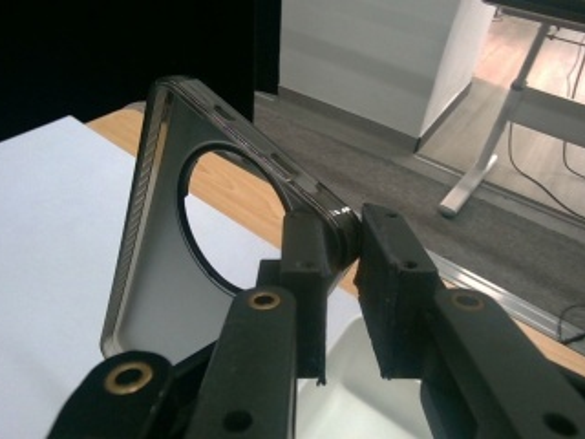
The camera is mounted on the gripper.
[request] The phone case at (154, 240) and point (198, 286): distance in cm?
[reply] 2.6 cm
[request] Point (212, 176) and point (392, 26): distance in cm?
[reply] 126.4 cm
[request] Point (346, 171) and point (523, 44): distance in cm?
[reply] 227.5 cm
